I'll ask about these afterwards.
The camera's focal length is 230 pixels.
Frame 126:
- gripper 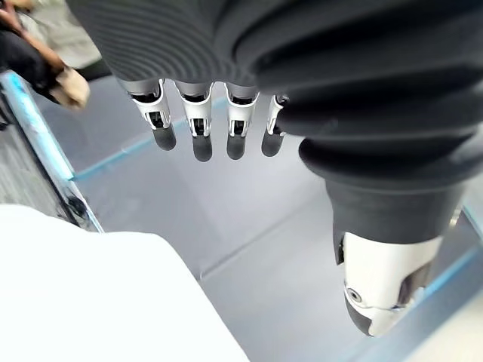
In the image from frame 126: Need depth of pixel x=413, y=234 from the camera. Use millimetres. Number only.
84

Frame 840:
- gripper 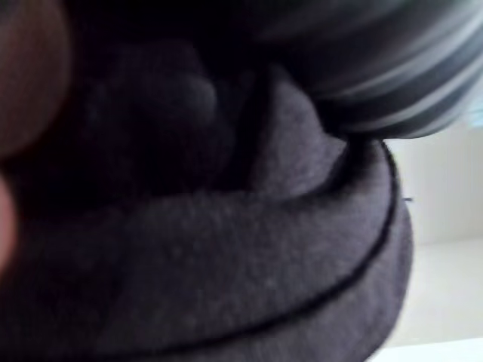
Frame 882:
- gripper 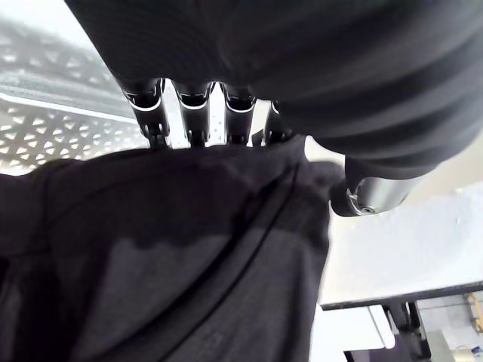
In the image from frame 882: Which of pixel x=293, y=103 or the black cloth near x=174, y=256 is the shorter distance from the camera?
pixel x=293, y=103

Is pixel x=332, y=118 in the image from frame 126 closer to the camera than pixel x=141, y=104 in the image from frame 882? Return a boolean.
true

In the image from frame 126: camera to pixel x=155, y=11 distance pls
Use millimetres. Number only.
74

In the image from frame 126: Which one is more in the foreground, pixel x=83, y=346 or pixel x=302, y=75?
pixel x=302, y=75

